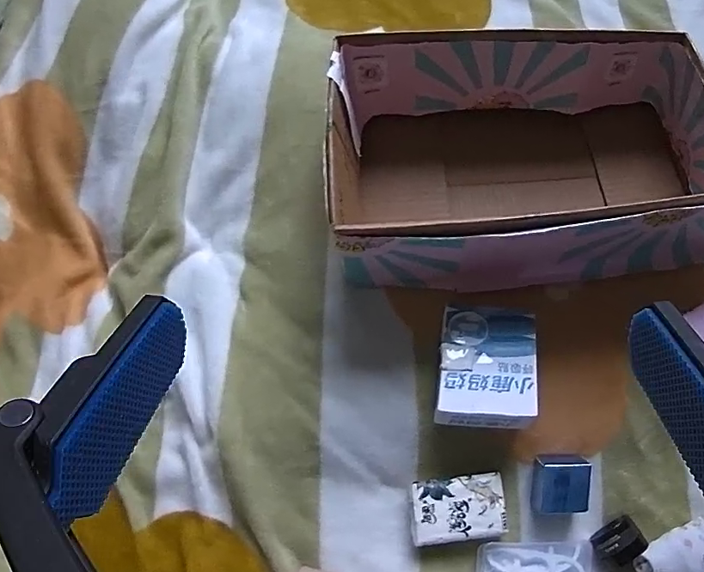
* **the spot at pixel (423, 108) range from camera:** 48.3 centimeters.
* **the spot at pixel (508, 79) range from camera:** 45.0 centimeters.
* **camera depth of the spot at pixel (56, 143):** 47.3 centimeters.
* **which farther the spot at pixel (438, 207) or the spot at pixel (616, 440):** The spot at pixel (438, 207).
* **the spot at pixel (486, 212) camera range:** 43.7 centimeters.
